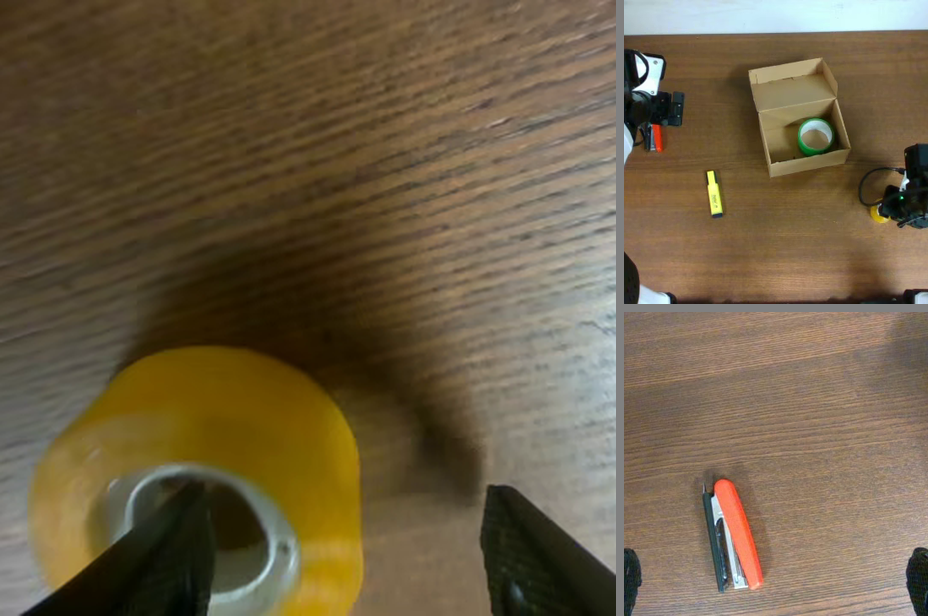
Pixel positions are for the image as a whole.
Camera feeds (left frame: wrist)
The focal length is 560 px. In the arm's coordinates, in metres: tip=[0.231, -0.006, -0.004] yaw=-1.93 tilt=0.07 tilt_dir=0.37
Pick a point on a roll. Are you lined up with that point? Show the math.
Roll: at (219, 471)
Where the gripper would land: (349, 510)
Offset right in the image ≈ -0.019 m
Offset up in the image ≈ 0.015 m
Image right, in the arm's axes = (cos(yaw), sin(yaw)) = (cos(-1.93), sin(-1.93)) = (-0.352, -0.936)
Image up, in the arm's axes = (-sin(yaw), cos(yaw)) = (0.936, -0.352)
Move = offset right * image right + offset up * image up = -0.019 * (-0.352, -0.936) + 0.015 * (0.936, -0.352) = (0.021, 0.013) m
New position = tip + move = (0.231, -0.006) + (0.021, 0.013) = (0.252, 0.007) m
Distance to move = sqrt(0.021^2 + 0.013^2) = 0.025 m
Lined up (within 0.02 m)? 0.025 >= 0.02, so no
